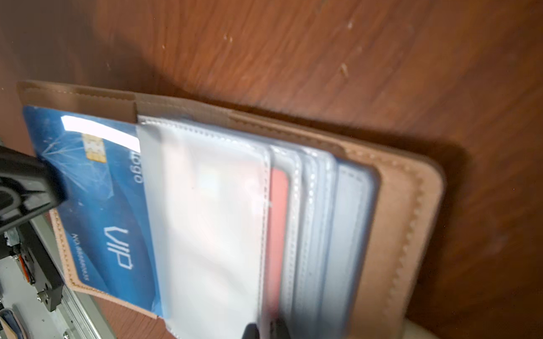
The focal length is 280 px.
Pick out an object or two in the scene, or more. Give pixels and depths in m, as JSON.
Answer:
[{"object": "red credit card", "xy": [277, 237], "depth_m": 0.082}]

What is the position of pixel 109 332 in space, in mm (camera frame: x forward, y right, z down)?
(257, -151, 143)

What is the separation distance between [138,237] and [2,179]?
0.062 meters

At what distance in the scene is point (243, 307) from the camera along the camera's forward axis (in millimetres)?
99

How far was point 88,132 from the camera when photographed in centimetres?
11.1

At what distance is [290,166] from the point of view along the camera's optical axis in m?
0.074

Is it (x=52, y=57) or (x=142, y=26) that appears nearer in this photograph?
(x=142, y=26)

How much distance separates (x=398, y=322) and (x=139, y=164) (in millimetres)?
97

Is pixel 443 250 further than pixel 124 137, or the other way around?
pixel 124 137

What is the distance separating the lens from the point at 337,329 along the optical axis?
0.264 feet

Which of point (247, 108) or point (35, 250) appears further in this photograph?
point (35, 250)

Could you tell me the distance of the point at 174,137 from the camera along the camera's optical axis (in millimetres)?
93

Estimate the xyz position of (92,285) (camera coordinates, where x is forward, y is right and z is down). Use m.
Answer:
(0.147, -0.096, 0.058)

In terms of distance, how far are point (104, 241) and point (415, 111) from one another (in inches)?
5.36

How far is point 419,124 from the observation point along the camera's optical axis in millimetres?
61

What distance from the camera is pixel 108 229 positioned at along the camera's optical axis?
0.415 ft

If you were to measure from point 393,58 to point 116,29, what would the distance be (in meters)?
0.109

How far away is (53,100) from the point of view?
0.381 feet
